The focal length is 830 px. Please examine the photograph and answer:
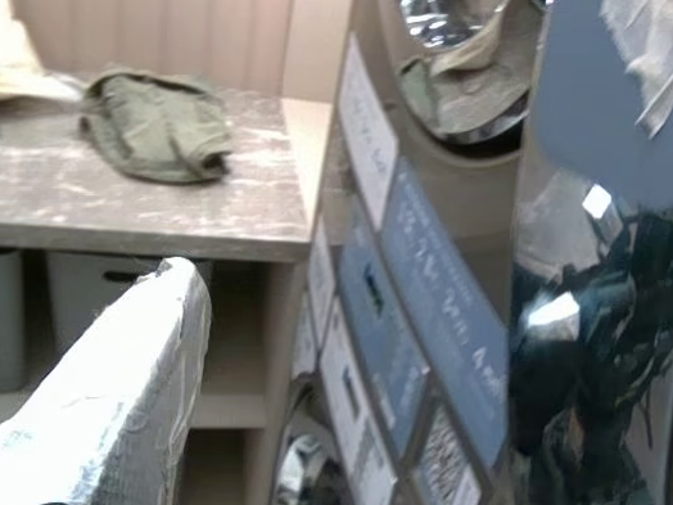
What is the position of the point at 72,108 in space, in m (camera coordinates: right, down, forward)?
(-0.431, -0.235, 1.481)

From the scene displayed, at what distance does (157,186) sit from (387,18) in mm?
653

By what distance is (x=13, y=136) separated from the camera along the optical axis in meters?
1.38

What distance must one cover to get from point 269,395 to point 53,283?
1.318ft

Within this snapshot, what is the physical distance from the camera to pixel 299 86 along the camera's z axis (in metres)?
1.69

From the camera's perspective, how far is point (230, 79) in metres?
1.68

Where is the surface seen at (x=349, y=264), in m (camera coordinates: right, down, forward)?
(0.016, 0.013, 0.903)

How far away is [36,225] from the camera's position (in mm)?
1217

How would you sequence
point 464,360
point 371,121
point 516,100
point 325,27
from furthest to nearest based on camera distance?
point 325,27 > point 371,121 > point 464,360 > point 516,100

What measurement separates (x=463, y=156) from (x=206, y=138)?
2.783ft

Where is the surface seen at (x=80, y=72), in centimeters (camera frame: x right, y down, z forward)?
(-45.8, -32.3, 162.5)

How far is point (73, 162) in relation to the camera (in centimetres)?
135.3

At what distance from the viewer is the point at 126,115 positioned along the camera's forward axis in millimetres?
1414

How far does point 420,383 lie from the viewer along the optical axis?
683mm

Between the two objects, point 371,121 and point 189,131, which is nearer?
point 371,121

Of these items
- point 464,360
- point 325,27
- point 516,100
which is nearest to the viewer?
point 516,100

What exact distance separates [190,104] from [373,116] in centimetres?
69.7

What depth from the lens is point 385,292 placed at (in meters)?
0.77

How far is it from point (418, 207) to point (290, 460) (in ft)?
2.15

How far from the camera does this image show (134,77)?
1483 millimetres

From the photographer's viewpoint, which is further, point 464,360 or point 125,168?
point 125,168

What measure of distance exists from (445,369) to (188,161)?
2.677 feet
